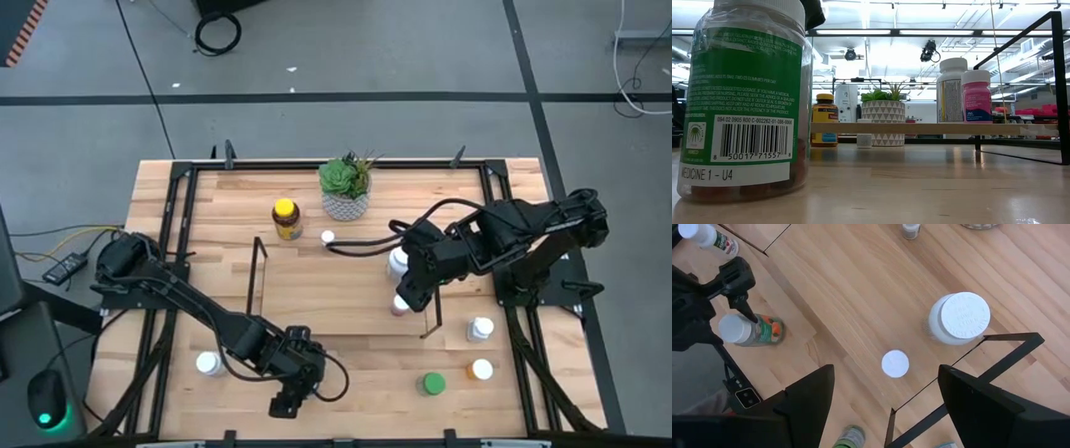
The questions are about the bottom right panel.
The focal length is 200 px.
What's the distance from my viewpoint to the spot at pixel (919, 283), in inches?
Approximately 14.0 in.
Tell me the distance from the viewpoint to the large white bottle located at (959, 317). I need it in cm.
Estimated at 21.7 cm.
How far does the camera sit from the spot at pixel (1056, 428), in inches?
It's about 1.8 in away.
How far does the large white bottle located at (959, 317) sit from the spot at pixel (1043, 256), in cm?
approx 29.6 cm
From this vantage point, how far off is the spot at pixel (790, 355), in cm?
Its depth is about 44.0 cm.
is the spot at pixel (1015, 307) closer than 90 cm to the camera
Yes
